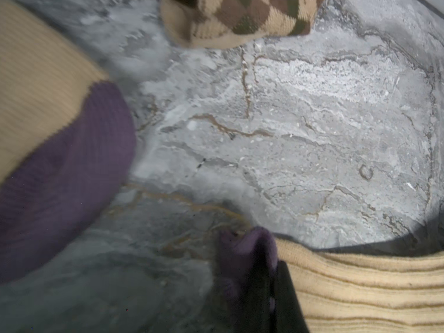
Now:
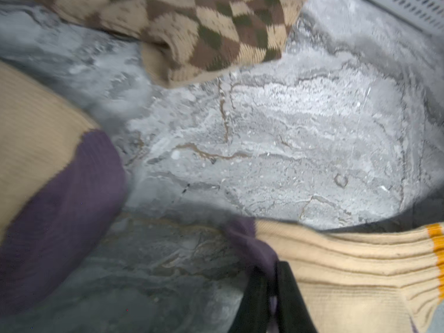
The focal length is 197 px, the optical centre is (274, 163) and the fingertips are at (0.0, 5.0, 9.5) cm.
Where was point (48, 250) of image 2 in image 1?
[46, 214]
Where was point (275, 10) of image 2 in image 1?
out of view
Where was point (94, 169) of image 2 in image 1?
[102, 125]
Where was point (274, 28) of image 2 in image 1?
out of view
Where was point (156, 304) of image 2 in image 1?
[162, 288]
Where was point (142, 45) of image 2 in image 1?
[163, 1]
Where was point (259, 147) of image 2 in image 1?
[281, 126]
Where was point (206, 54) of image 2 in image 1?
[234, 10]
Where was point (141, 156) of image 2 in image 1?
[154, 123]
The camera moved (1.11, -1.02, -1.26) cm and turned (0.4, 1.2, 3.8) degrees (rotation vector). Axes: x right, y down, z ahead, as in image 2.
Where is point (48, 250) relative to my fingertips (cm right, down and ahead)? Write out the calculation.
Same point in image 1: (46, 214)
Lens distortion: small, but non-square pixels can throw off triangulation
Depth ≈ 7.7 cm
Right of the camera ≈ -8.9 cm
Down from the camera ≈ 3.2 cm
From the fingertips = (right, down, depth) - fingertips = (-8.9, 3.2, 7.7) - (0.0, 5.0, 9.5) = (-8.9, -1.8, -1.8) cm
Would the fingertips close on that exact spot? no
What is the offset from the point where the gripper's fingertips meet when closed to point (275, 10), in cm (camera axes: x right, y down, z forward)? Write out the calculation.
Same point in image 1: out of view, so can't triangulate
Depth ≈ 14.5 cm
Right of the camera ≈ 0.1 cm
Down from the camera ≈ -10.6 cm
From the fingertips = (right, down, depth) - fingertips = (0.1, -10.6, 14.5) - (0.0, 5.0, 9.5) = (0.1, -15.6, 5.0) cm
Would the fingertips close on that exact spot? no
